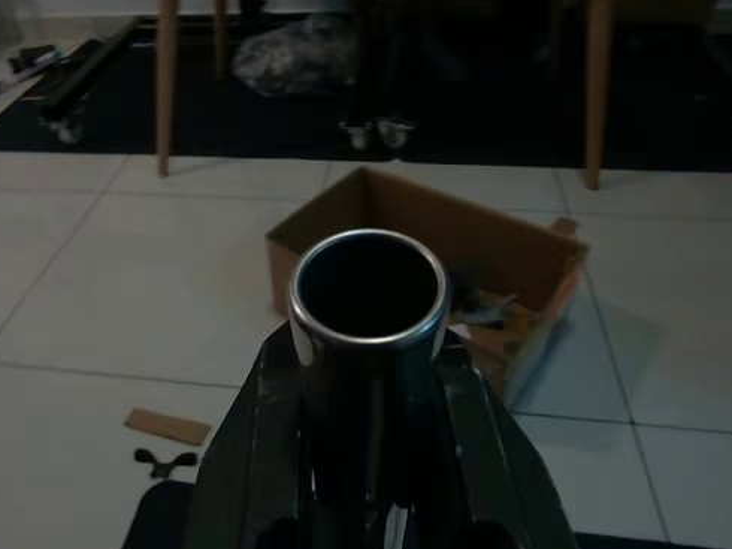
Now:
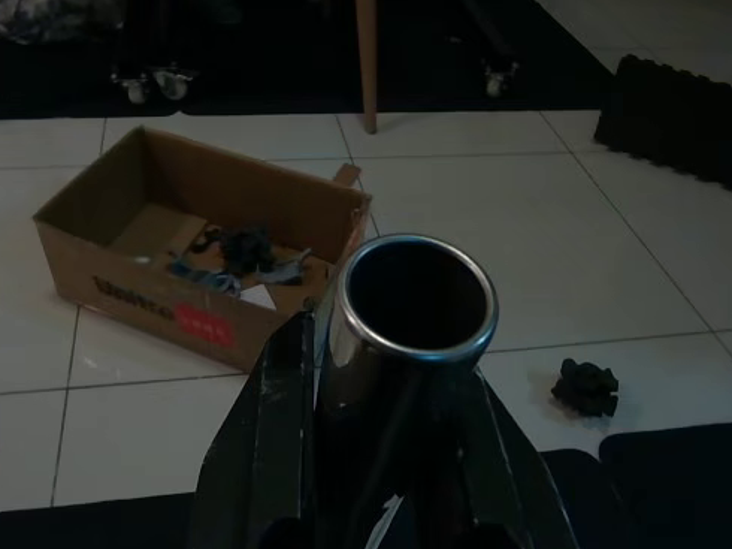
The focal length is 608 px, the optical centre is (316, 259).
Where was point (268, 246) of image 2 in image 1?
[472, 288]
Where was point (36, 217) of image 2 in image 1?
[267, 235]
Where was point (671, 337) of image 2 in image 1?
out of view
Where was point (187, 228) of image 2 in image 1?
hidden
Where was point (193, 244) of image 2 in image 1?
hidden
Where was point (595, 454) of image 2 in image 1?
out of view
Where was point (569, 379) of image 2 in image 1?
out of view
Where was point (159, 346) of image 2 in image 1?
hidden
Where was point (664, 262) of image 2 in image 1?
out of view
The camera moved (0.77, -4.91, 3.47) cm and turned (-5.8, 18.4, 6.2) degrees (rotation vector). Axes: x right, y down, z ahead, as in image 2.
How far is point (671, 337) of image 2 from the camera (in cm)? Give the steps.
Same point in image 1: out of view, so can't triangulate
Estimated depth ≈ 104.2 cm
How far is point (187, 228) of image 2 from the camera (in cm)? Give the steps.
Same point in image 1: hidden, so can't triangulate
Estimated depth ≈ 112.8 cm
